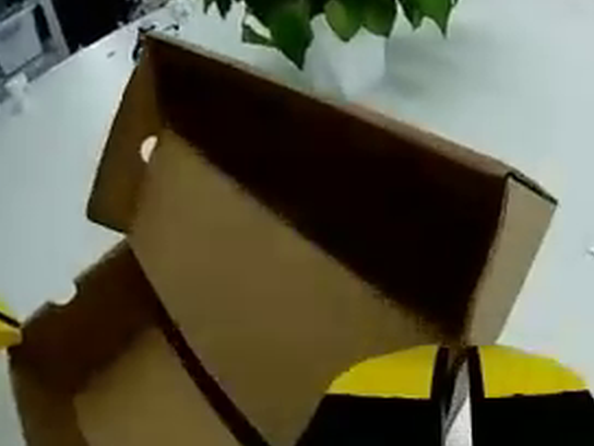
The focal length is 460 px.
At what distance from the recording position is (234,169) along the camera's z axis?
0.254m

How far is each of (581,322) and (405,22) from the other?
2.156 feet

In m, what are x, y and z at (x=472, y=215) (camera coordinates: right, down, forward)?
(0.056, -0.002, 0.140)

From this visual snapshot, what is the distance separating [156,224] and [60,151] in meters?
0.609

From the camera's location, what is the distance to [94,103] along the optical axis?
0.932 metres

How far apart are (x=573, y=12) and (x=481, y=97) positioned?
34.2cm

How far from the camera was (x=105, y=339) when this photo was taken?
1.248 feet

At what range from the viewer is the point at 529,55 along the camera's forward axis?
55.7cm

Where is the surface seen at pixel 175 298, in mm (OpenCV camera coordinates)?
(-80, 49, 287)

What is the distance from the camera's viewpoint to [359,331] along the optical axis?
0.173m

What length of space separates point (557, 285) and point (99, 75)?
1154 mm

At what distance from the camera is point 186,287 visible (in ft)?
0.913

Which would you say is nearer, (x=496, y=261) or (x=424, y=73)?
(x=496, y=261)

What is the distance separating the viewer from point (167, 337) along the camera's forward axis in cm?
39.4

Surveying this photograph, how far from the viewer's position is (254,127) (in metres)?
0.239

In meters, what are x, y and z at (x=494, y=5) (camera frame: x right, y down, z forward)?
(0.352, -0.405, 0.726)

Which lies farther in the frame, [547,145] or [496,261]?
[547,145]

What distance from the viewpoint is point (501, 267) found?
0.361 ft

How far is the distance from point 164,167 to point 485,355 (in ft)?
0.899

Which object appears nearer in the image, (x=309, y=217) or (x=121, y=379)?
(x=309, y=217)

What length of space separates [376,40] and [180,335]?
45.2 centimetres

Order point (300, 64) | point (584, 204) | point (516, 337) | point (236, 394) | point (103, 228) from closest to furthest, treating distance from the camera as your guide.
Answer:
point (236, 394), point (516, 337), point (584, 204), point (300, 64), point (103, 228)

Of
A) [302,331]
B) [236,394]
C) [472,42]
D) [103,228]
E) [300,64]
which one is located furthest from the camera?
[472,42]
